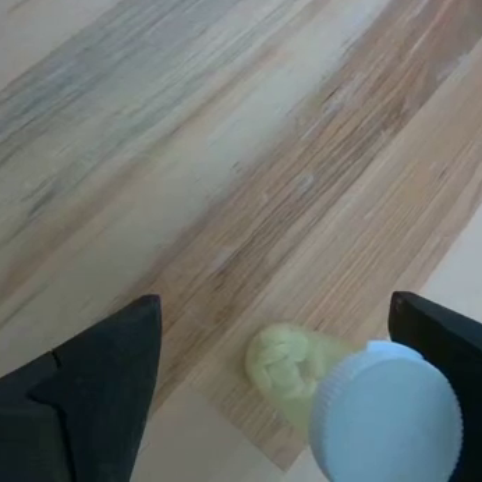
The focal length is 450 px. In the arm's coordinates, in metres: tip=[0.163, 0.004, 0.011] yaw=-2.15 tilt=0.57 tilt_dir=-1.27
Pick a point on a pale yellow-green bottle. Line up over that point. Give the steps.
Pale yellow-green bottle: at (376, 407)
Going straight down, the gripper lands at: (238, 307)
Gap right in the picture: about -0.009 m, after correcting for the viewing angle (in raw pixels, the point is right of the landing spot)
Gap up in the picture: about -0.008 m
Picture right, in the arm's axes = (cos(yaw), sin(yaw)) = (cos(-2.15), sin(-2.15)) = (-0.547, -0.837)
Picture up, in the arm's axes = (-sin(yaw), cos(yaw)) = (0.837, -0.547)
Move = gap right * picture right + gap up * picture up = -0.009 * (-0.547, -0.837) + (-0.008) * (0.837, -0.547) = (-0.002, 0.012) m
Goal = tip + move = (0.163, 0.004) + (-0.002, 0.012) = (0.161, 0.016) m
Distance to move = sqrt((-0.002)^2 + 0.012^2) = 0.012 m
Already lined up (within 0.02 m)? 0.012 < 0.02, so yes
